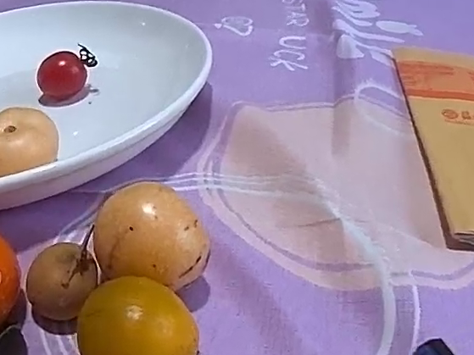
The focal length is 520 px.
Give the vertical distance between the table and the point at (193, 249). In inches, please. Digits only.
1.1

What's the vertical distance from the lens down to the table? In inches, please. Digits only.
6.0

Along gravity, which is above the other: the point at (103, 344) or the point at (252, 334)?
point at (103, 344)

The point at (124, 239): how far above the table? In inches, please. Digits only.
1.3

